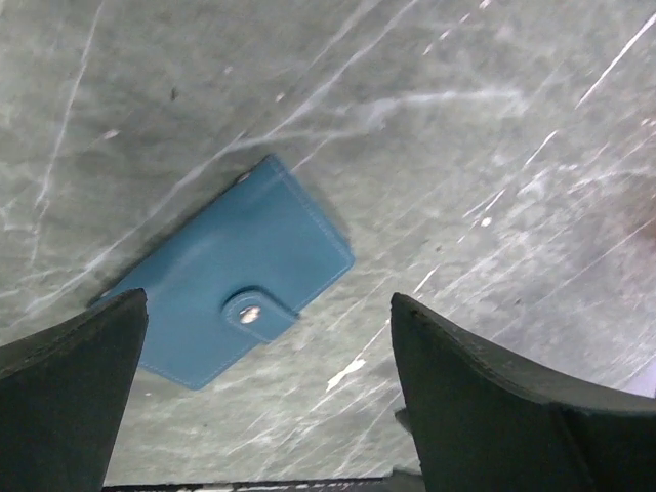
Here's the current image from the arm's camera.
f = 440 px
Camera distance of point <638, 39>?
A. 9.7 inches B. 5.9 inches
A.
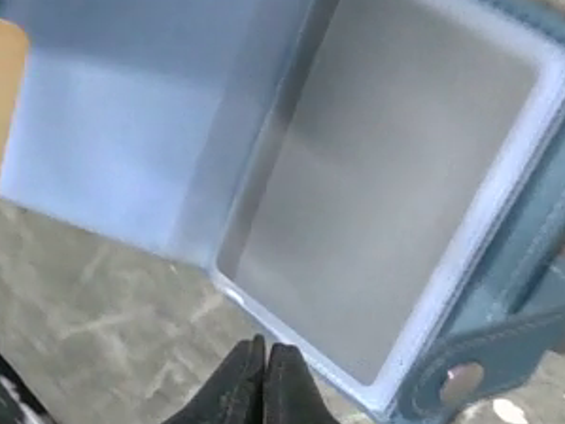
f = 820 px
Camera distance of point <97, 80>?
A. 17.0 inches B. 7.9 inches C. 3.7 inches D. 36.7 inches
B.
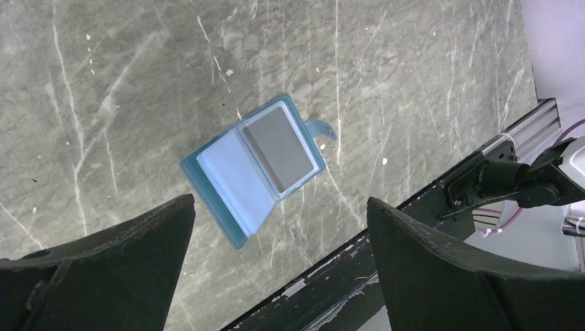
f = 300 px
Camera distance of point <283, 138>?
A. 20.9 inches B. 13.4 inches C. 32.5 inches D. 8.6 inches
B.
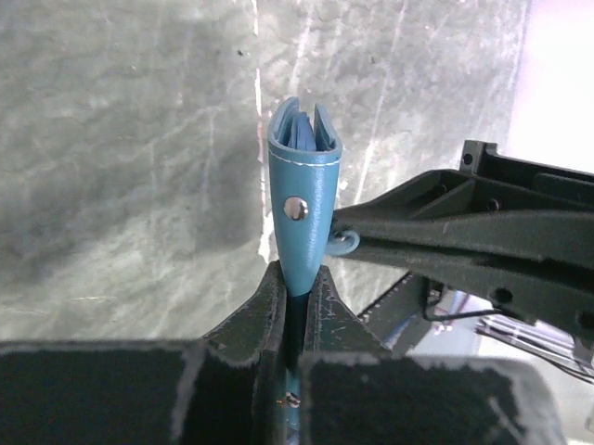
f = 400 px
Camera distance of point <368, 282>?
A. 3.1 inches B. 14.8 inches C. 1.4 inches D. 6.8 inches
B.
